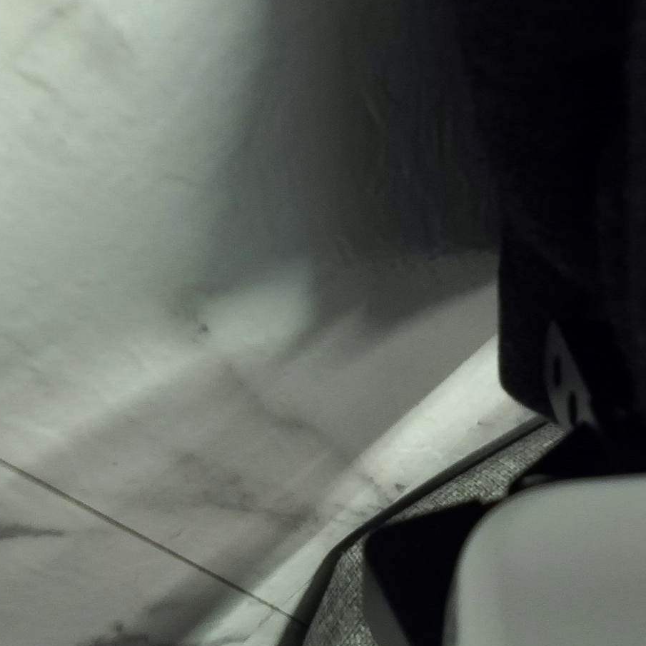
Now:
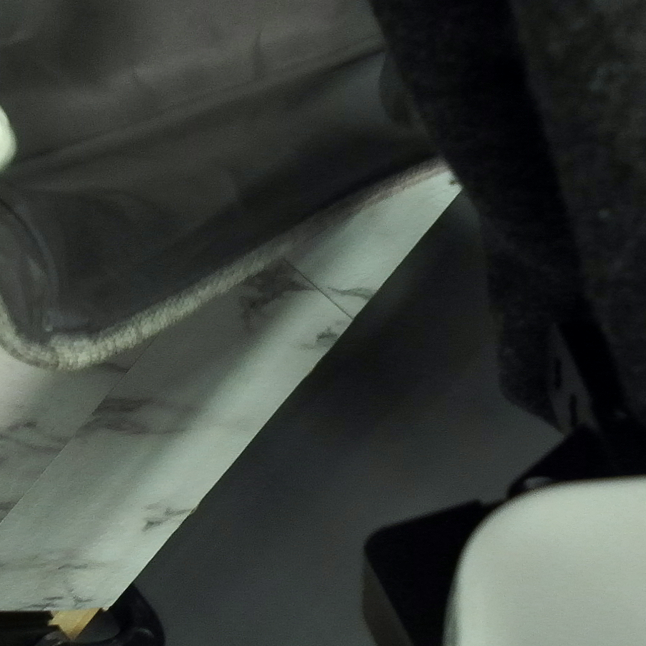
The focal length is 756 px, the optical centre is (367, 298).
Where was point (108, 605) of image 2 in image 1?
out of view
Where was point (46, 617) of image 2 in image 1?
out of view
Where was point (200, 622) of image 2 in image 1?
out of view
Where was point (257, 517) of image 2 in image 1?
out of view
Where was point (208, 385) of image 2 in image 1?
out of view
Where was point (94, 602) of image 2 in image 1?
out of view
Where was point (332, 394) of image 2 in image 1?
out of view
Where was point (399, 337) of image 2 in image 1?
out of view
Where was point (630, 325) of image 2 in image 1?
on the gripper
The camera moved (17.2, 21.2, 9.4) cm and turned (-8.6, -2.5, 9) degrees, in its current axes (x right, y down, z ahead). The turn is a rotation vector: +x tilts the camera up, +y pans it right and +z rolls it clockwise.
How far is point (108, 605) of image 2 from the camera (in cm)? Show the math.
Match in image 1: out of view, so can't triangulate
Depth by eye ≈ 54.5 cm
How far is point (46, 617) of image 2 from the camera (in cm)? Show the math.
Match in image 1: out of view, so can't triangulate
Depth by eye ≈ 50.4 cm
